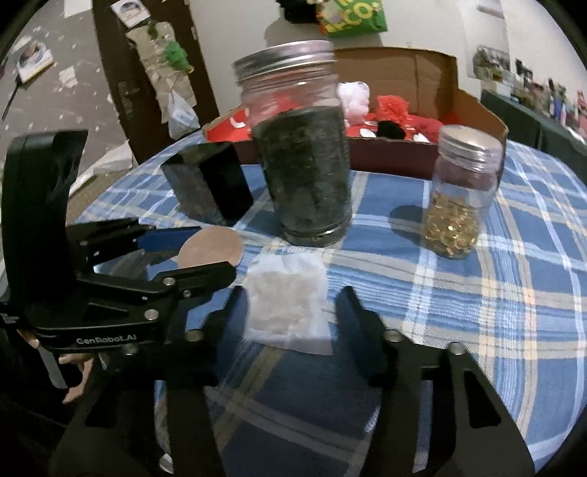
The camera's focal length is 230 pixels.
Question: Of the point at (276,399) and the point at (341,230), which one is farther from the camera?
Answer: the point at (341,230)

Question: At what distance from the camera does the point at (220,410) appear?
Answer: 83 mm

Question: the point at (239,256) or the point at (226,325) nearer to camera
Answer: the point at (226,325)

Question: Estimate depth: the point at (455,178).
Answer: 97 mm

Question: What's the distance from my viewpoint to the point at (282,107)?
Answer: 97 mm

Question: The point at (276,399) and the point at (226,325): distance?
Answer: 45 mm

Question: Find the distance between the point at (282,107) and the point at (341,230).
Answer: 90 mm

